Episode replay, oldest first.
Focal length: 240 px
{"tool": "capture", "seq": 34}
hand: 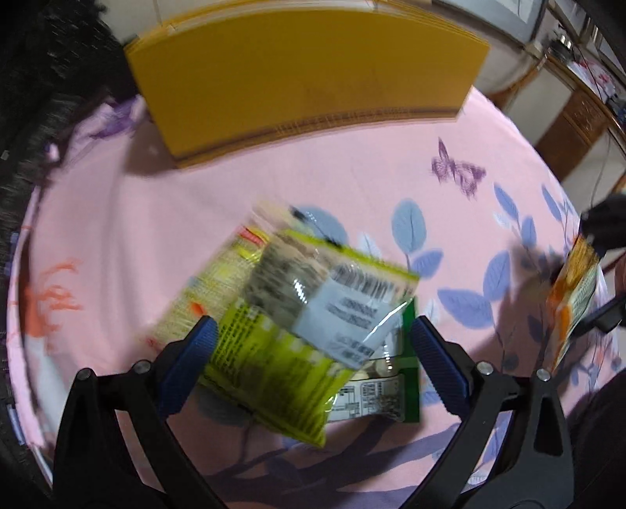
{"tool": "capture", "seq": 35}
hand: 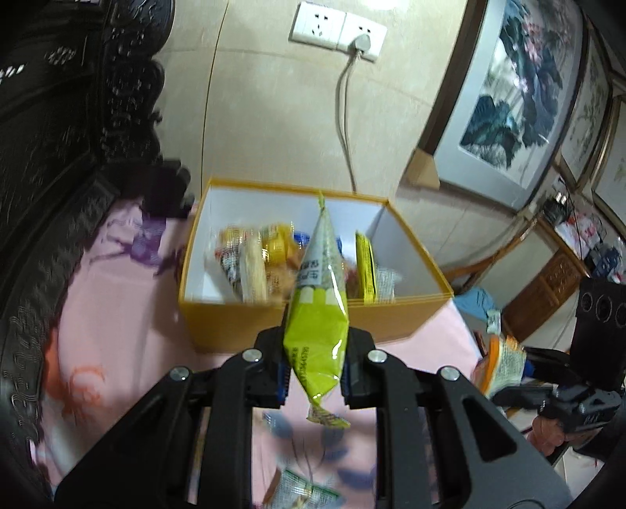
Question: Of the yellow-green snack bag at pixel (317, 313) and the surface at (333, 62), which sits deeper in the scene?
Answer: Checking the yellow-green snack bag at pixel (317, 313) against the surface at (333, 62), the farther from the camera turns out to be the surface at (333, 62).

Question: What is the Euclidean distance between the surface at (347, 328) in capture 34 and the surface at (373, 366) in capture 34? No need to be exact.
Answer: distance from the surface at (347, 328) in capture 34 to the surface at (373, 366) in capture 34 is roughly 3cm

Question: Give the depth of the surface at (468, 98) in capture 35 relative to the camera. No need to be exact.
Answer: The range from the camera to the surface at (468, 98) in capture 35 is 39cm.

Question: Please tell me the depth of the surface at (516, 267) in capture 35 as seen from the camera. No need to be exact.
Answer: The distance from the camera to the surface at (516, 267) in capture 35 is 83cm.

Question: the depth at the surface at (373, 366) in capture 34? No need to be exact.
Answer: The distance from the camera to the surface at (373, 366) in capture 34 is 11cm.

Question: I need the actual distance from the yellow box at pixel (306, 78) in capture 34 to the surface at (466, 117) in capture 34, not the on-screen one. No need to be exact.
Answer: Measured in 3D, the distance from the yellow box at pixel (306, 78) in capture 34 to the surface at (466, 117) in capture 34 is 24cm.

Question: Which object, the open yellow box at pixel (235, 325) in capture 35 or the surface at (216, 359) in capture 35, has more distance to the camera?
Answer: Of the open yellow box at pixel (235, 325) in capture 35 and the surface at (216, 359) in capture 35, the one farther from the camera is the surface at (216, 359) in capture 35.

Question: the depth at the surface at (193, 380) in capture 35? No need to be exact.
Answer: The surface at (193, 380) in capture 35 appears at a camera distance of 7cm.

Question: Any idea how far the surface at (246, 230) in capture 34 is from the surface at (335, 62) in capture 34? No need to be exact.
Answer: The estimated distance from the surface at (335, 62) in capture 34 to the surface at (246, 230) in capture 34 is 14cm.

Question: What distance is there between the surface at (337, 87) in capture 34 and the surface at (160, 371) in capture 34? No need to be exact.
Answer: The surface at (337, 87) in capture 34 and the surface at (160, 371) in capture 34 are 21cm apart.

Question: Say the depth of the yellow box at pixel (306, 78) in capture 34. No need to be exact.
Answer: From the lens, the yellow box at pixel (306, 78) in capture 34 is about 15cm away.

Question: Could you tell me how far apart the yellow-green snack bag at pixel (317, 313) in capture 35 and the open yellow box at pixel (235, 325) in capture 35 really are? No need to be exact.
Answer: Straight-line distance, the yellow-green snack bag at pixel (317, 313) in capture 35 to the open yellow box at pixel (235, 325) in capture 35: 16cm.

